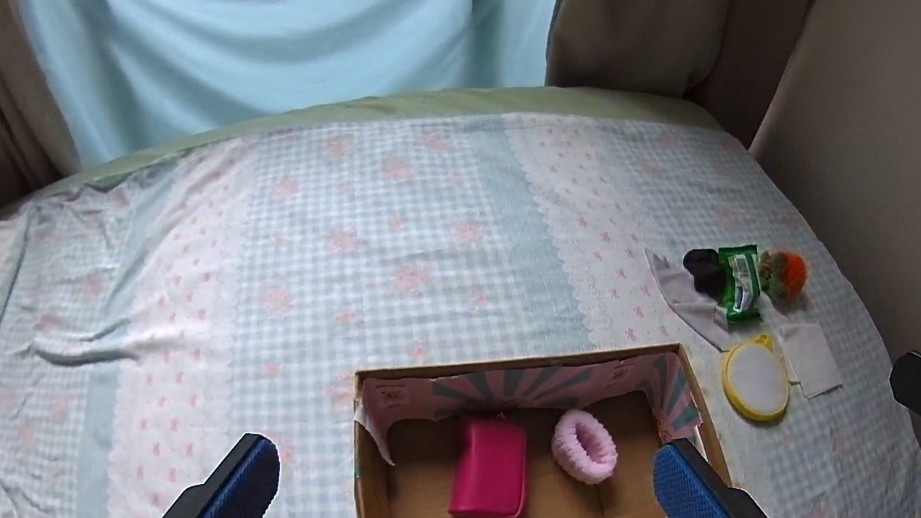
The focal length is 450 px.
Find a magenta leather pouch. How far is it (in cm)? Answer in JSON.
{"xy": [489, 469], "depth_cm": 38.6}
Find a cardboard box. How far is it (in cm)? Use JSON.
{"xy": [647, 397], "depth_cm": 47.4}
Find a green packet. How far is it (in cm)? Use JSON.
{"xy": [740, 299], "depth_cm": 52.3}
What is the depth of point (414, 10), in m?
0.82
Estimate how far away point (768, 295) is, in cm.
56.7
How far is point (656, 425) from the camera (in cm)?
45.1
